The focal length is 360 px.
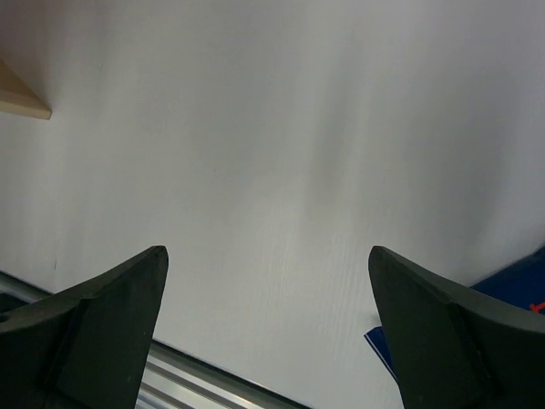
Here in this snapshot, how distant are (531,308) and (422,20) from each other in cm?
24.3

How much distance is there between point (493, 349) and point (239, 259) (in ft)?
1.067

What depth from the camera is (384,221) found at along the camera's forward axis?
0.319 meters

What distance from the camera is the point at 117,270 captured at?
0.376 feet

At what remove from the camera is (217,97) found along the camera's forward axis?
0.389 meters

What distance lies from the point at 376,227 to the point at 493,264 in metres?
0.096

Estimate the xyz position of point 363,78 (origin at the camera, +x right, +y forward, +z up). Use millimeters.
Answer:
(82, 324, 114)

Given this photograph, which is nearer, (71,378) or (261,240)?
(71,378)

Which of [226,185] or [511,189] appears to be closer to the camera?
[511,189]

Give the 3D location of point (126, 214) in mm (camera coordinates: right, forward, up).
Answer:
(-184, 448, -13)

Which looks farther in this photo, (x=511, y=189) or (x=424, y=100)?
(x=424, y=100)

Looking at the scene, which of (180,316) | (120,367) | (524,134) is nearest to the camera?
(120,367)

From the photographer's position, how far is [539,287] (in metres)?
0.251

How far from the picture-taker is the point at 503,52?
27.9 cm

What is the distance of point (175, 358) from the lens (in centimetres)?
42.2

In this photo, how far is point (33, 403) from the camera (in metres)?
0.067

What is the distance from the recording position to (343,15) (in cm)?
33.1

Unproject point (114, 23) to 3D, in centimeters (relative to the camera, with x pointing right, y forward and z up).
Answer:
(-20.1, 45.1, 23.0)

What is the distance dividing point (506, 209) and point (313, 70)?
207 mm

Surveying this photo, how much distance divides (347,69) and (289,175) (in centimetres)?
11.2

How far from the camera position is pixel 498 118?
282mm

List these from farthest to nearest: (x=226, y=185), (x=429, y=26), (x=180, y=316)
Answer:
(x=180, y=316) → (x=226, y=185) → (x=429, y=26)

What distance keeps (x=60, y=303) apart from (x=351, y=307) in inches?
11.23
